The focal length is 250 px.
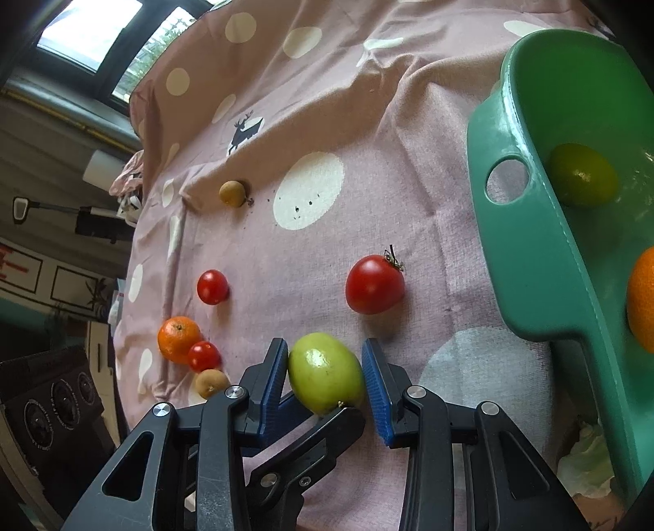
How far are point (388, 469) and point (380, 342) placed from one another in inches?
2.62

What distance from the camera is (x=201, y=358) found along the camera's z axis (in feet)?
0.567

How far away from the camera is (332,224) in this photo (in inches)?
6.32

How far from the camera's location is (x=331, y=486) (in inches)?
3.98

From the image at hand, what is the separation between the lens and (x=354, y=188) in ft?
0.520

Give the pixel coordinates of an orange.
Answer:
(642, 302)

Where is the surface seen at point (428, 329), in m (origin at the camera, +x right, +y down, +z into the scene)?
(0.046, 0.022, 0.106)

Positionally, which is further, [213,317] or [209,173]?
[209,173]

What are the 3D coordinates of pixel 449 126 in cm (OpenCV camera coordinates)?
(6.2, -7.9, 9.9)

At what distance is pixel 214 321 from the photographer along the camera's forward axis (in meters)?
0.204

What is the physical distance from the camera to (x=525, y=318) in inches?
1.44

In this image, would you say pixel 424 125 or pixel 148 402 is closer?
pixel 424 125

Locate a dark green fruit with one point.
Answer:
[583, 176]

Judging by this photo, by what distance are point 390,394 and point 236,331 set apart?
0.142 metres

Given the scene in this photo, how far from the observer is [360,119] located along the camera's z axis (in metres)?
0.161

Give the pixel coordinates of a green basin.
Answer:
(531, 253)

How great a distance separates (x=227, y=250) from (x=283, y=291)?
8.7 cm

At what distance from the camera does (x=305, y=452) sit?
0.258 feet

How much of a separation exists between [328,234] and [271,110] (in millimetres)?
216

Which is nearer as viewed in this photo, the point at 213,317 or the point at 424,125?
the point at 424,125
